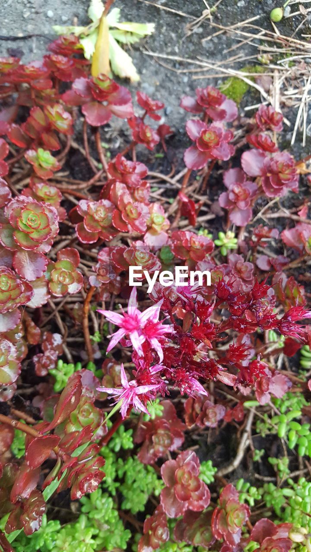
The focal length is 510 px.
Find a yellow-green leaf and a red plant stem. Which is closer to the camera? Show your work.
Yellow-green leaf: pixel (101, 51), depth ≈ 18.4 cm
Red plant stem: pixel (87, 323), depth ≈ 16.2 cm
Comparison: 16.2 < 18.4
Answer: red plant stem
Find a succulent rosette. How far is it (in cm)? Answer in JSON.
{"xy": [98, 95], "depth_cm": 16.9}
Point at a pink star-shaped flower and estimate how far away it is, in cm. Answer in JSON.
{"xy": [138, 325], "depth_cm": 11.7}
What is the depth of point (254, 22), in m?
0.205
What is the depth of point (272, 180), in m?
0.175
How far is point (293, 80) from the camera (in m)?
0.202
